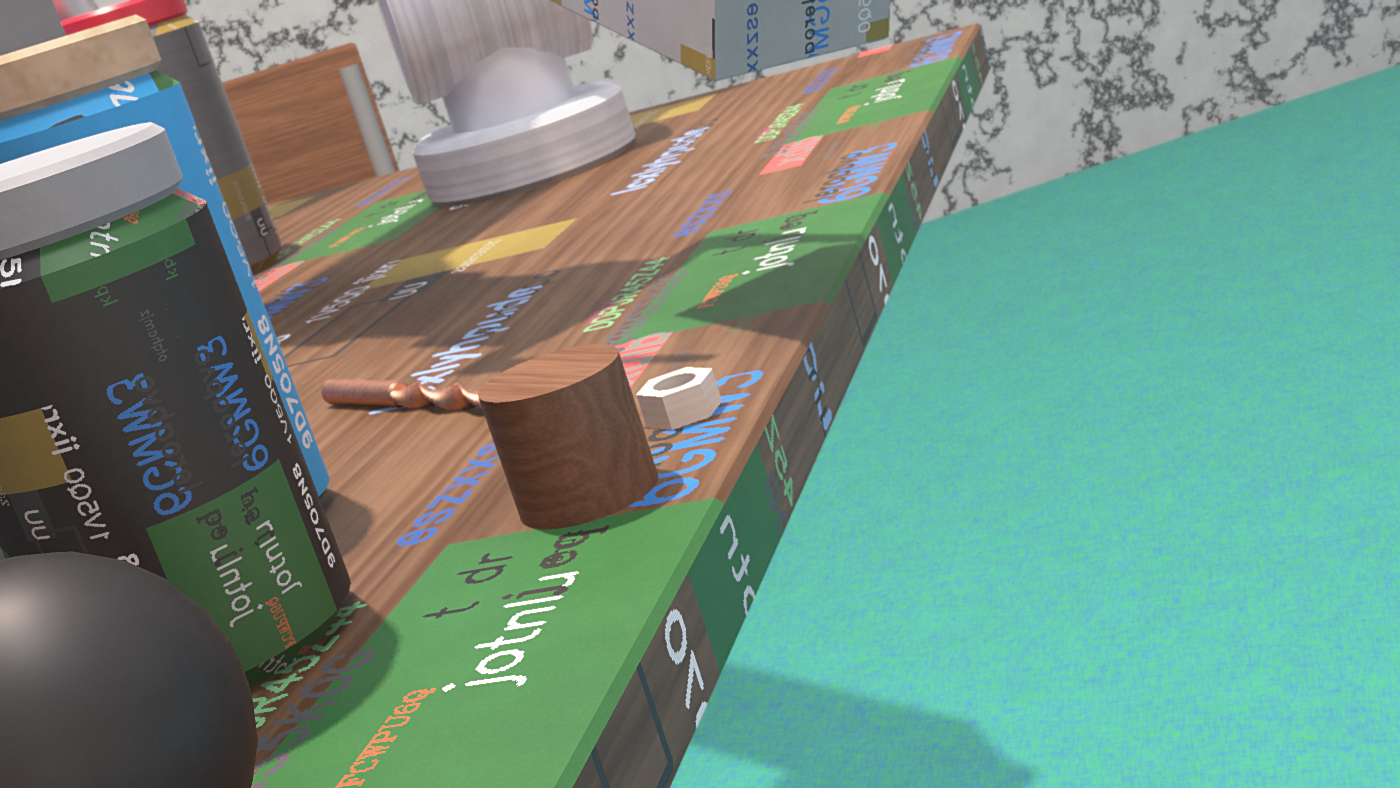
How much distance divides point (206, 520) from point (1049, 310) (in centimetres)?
293.8

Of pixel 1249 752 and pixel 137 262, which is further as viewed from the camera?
pixel 1249 752

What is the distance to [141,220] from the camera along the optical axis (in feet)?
1.195

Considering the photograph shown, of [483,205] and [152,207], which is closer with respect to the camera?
[152,207]

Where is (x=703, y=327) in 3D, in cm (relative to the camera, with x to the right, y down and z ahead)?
(0.1, -2.2, 56.3)

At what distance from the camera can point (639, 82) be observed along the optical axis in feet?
12.805

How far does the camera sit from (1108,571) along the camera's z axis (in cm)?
215.7

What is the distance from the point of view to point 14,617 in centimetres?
27.4

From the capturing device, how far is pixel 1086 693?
1900 mm

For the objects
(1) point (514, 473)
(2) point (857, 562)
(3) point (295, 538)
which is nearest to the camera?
(3) point (295, 538)

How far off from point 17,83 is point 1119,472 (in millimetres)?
2144

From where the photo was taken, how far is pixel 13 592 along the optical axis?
279 mm

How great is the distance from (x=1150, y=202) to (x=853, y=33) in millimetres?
3345

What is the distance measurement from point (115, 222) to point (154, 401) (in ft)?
0.125

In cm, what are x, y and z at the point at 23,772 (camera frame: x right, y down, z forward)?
(-10.3, 5.8, 26.4)

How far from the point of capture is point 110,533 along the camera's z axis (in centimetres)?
36.6

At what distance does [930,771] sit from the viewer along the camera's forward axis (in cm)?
184.3
